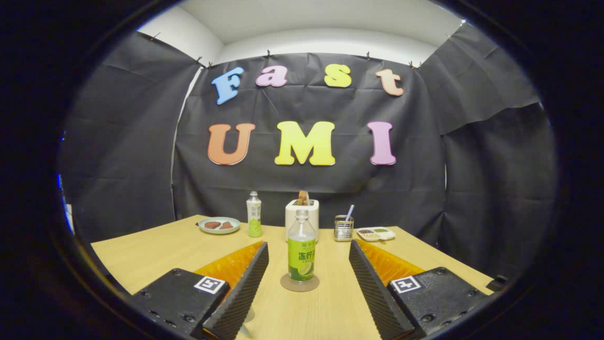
Query: Can you tell how far pixel x=335, y=84 is from the camera? Reply in plain English.
Result: Its depth is about 943 mm.
Query: Can you tell how far the metal holder near x=343, y=227 is from the camera? Reply in plain English.
Result: Its depth is about 622 mm.
Query: Can you tell how far the white tray near x=375, y=233 is from the camera? Reply in plain English.
Result: Its depth is about 622 mm.
Query: Can you tell how far the white toaster near x=312, y=210 is from the camera? Reply in plain English.
Result: Its depth is about 594 mm.
Query: Can you tell how far the round coaster near x=300, y=288 is from the camera? Reply in plain English.
Result: Its depth is about 291 mm.
Query: Can you tell how far pixel x=182, y=124 is from the camera? Reply in plain English.
Result: Its depth is about 981 mm.
Query: Give me the range from the camera to pixel x=330, y=110. Reply in plain English.
Result: Somewhere near 932 mm.
